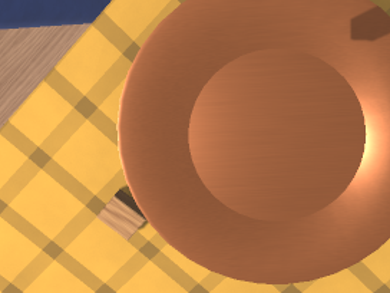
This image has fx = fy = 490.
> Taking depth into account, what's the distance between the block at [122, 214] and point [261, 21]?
The distance is about 180 mm.
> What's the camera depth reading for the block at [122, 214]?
Somewhere near 390 mm.
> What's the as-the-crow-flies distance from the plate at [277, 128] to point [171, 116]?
Approximately 80 mm.
